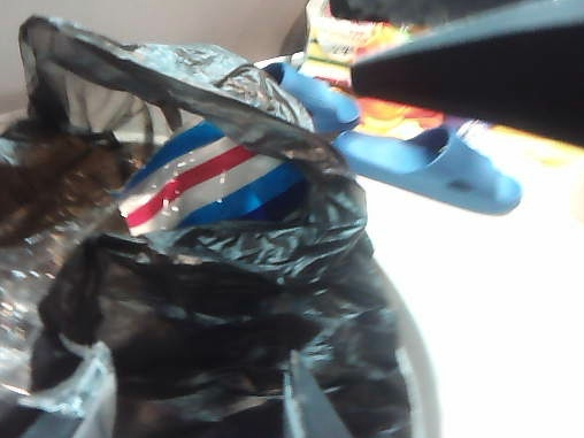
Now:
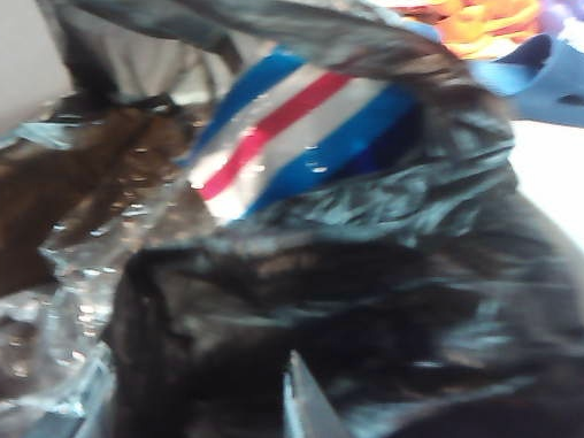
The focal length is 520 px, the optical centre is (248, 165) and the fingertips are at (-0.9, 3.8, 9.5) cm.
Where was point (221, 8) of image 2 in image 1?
[170, 90]
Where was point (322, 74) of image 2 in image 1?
[237, 146]
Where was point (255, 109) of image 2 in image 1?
[181, 163]
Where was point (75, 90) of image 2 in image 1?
[31, 116]
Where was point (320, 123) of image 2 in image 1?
[229, 182]
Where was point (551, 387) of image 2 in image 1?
[352, 398]
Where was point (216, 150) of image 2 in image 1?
[145, 189]
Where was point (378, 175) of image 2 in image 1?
[266, 228]
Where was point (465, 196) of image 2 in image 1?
[322, 255]
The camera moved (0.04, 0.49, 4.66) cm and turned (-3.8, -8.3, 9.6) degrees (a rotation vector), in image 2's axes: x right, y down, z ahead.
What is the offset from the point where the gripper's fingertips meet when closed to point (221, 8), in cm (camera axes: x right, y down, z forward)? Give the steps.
Same point in image 1: (170, 90)
Lens distortion: small
Corrected for the turn = (170, 90) rotated by (3.8, 8.3, -9.6) degrees = (231, 64)
Shift in y = 64 - 8 = 56 px
Pixels from centre = 64 - 165 = -101 px
Depth = (focal length * move down - pixels from centre * move ahead) / shift = (520 * 0.49 - (-101) * 4.66) / 56 = (254.8 - (-470.66)) / 56 = 725.46 / 56 = 13.0 cm
Right of the camera = (x - centre x) * depth / focal length = (221 - 248) * 13.0 / 520 = -0.7 cm
Down from the camera = (y - centre y) * depth / focal length = (8 - 165) * 13.0 / 520 = -3.9 cm
Offset = (right, down, depth) - fingertips = (-0.7, -3.9, 13.0) - (-0.9, 3.8, 9.5) = (0.2, -7.7, 3.5) cm
Would closing now pinch that exact spot? no
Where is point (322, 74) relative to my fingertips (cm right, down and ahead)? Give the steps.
Same point in image 1: (237, 146)
Lens distortion: small
Corrected for the turn = (237, 146) rotated by (3.8, 8.3, -9.6) degrees = (306, 107)
Shift in y = 107 - 74 = 33 px
Pixels from centre = 107 - 165 = -58 px
Depth = (focal length * move down - pixels from centre * move ahead) / shift = (520 * 0.49 - (-58) * 4.66) / 33 = (254.8 - (-270.28)) / 33 = 525.08 / 33 = 15.9 cm
Right of the camera = (x - centre x) * depth / focal length = (322 - 248) * 15.9 / 520 = 2.3 cm
Down from the camera = (y - centre y) * depth / focal length = (74 - 165) * 15.9 / 520 = -2.8 cm
Offset = (right, down, depth) - fingertips = (2.3, -2.8, 15.9) - (-0.9, 3.8, 9.5) = (3.2, -6.6, 6.4) cm
Would closing now pinch that exact spot? no
